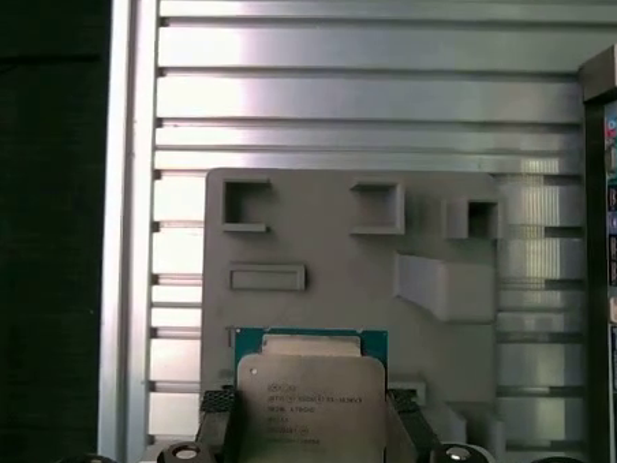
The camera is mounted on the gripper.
A straight line from the grey moulded fixture plate near (347, 261) to the cpu near (307, 411) would be 10 in long.
Pixel (614, 295) and pixel (198, 451) sit about 15 in from each other.
Looking through the camera, the cpu near (307, 411) is about 6 in away.
The range offset of pixel (268, 413) beyond pixel (198, 451) is 2 in.
Along the camera's viewing axis, the grey moulded fixture plate near (347, 261) is 16 in out.
